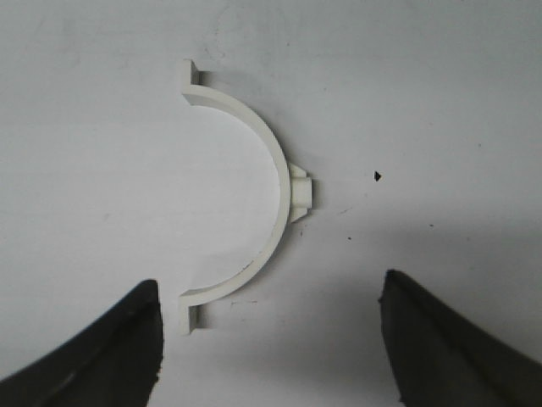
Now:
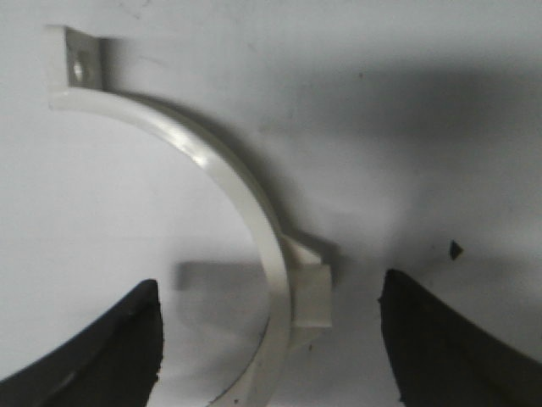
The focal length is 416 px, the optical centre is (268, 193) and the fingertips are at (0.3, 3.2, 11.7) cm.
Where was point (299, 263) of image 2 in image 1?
[294, 175]
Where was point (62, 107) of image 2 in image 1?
[187, 93]
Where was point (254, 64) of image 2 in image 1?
[273, 83]
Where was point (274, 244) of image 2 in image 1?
[283, 159]
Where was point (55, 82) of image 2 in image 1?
[185, 82]
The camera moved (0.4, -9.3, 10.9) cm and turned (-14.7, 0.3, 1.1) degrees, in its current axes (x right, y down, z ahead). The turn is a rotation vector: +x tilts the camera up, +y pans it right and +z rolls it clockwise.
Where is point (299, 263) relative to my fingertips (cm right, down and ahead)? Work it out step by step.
In image 1: (294, 175)
Lens distortion: small
Without the rotation = (294, 175) rotated by (14.7, -0.3, -1.1) degrees = (292, 64)
Disparity in y = 64 - 263 = -199 px
Pixels from centre = 64 - 193 = -129 px
Depth = (focal length * move down - pixels from centre * move ahead) / disparity = (416 * (-9.3) - (-129) * 10.9) / (-199) = (-3868.8 - (-1406.1)) / (-199) = -2462.7 / (-199) = 12.4 cm
Right of the camera = (x - centre x) * depth / focal length = (299 - 268) * 12.4 / 416 = 0.9 cm
Down from the camera = (y - centre y) * depth / focal length = (263 - 193) * 12.4 / 416 = 2.1 cm
From the fingertips = (right, down, depth) - fingertips = (0.9, 2.1, 12.4) - (0.3, 3.2, 11.7) = (0.6, -1.1, 0.7) cm
Between the fingers? maybe
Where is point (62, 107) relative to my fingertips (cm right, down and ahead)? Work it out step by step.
In image 1: (187, 93)
Lens distortion: small
Without the rotation = (187, 93) rotated by (14.7, -0.3, -1.1) degrees = (173, -29)
Disparity in y = -29 - 107 = -136 px
Pixels from centre = -29 - 193 = -222 px
Depth = (focal length * move down - pixels from centre * move ahead) / disparity = (416 * (-9.3) - (-222) * 10.9) / (-136) = (-3868.8 - (-2419.8)) / (-136) = -1449 / (-136) = 10.7 cm
Right of the camera = (x - centre x) * depth / focal length = (62 - 268) * 10.7 / 416 = -5.3 cm
Down from the camera = (y - centre y) * depth / focal length = (107 - 193) * 10.7 / 416 = -2.2 cm
From the fingertips = (right, down, depth) - fingertips = (-5.3, -2.2, 10.7) - (0.3, 3.2, 11.7) = (-5.6, -5.4, -1.0) cm
Between the fingers? no
